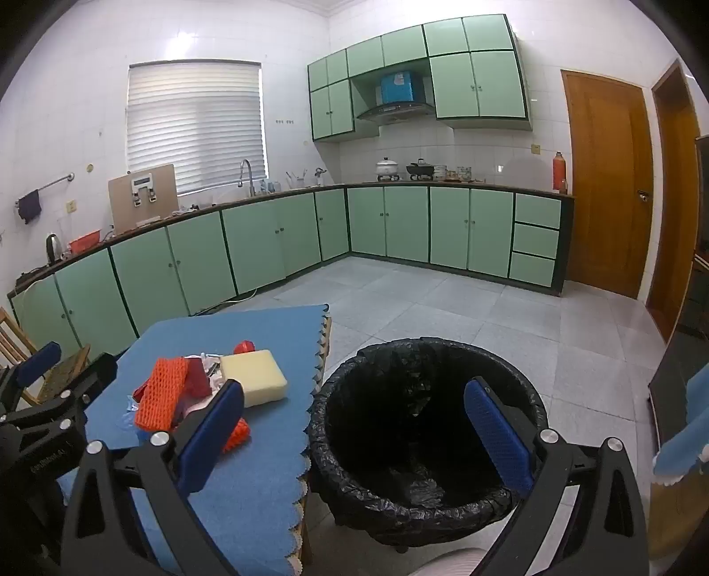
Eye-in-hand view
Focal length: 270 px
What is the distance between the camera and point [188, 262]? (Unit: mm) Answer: about 1655 millimetres
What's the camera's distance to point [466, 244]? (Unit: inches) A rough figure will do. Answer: about 82 inches
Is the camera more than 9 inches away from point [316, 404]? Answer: yes
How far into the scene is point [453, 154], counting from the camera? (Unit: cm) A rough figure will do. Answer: about 229 centimetres
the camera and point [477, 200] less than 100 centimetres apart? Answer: no
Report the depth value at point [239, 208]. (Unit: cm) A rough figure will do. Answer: about 186 centimetres
